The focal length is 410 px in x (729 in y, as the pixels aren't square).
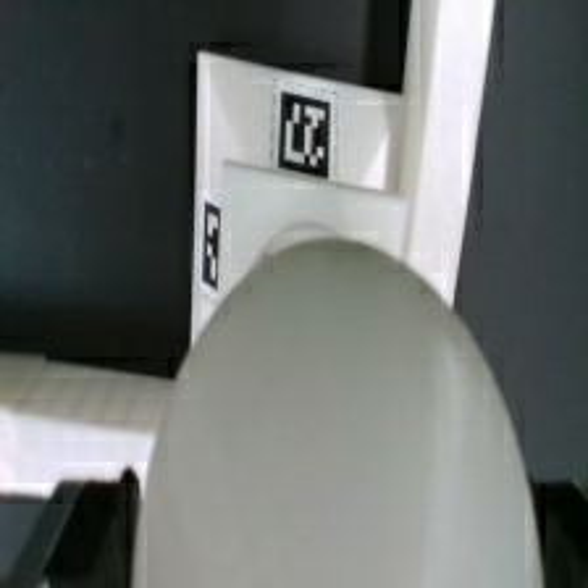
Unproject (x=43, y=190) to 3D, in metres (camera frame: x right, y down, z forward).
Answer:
(-0.110, -0.024, 0.179)

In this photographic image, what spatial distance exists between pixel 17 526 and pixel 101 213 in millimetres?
102

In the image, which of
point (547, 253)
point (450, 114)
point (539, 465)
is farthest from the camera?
point (539, 465)

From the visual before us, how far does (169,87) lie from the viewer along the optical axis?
0.176 meters

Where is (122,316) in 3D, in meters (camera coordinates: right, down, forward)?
(-0.081, 0.007, 0.191)

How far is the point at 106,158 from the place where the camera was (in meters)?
0.179

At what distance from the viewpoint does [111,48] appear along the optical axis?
0.562 feet

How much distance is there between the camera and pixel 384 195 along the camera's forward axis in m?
0.127

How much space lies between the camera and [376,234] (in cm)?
12.8

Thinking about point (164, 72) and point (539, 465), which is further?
point (539, 465)

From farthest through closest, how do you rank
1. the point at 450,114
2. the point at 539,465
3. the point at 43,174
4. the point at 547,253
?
the point at 539,465 > the point at 547,253 > the point at 43,174 > the point at 450,114

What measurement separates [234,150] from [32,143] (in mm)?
88

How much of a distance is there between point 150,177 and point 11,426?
3.06 inches

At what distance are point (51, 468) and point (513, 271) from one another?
211 millimetres

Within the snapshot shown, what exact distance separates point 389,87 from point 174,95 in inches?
3.66

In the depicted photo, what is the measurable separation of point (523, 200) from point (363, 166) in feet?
0.277

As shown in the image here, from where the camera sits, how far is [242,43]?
17.5 cm

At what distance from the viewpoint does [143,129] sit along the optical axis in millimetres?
178

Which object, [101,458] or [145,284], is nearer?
[101,458]

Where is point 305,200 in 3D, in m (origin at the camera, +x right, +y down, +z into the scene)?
(0.002, -0.015, 0.125)

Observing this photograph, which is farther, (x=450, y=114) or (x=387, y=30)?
(x=387, y=30)

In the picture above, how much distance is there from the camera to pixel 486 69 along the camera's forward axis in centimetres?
18.5

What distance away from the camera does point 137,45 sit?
172 mm
